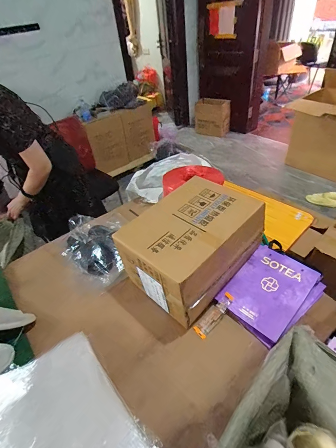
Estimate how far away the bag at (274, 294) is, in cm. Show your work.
Endpoints: (289, 257), (243, 322)
Real span: about 24.6 cm
Span in pixels = sqrt((289 - 243)^2 + (322 - 257)^2) = 80 px
Focal length: about 260 px
Depth = focal length * real span / span in pixels = 260 * 24.6 / 80 = 80.0 cm
